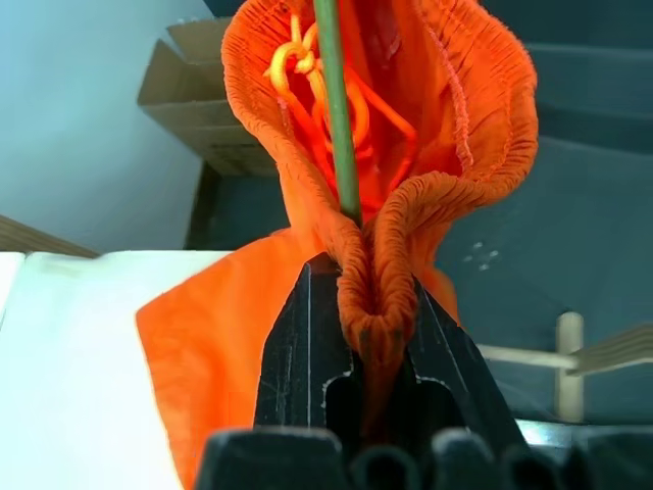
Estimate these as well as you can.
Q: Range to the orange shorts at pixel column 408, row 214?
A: 7.3 cm
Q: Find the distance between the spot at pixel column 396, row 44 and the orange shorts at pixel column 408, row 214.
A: 8.7 cm
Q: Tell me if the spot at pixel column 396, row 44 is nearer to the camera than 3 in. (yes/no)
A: no
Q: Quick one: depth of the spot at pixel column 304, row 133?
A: 12.8 cm
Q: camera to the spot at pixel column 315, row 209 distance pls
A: 8.3 cm
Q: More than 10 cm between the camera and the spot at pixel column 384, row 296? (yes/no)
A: no
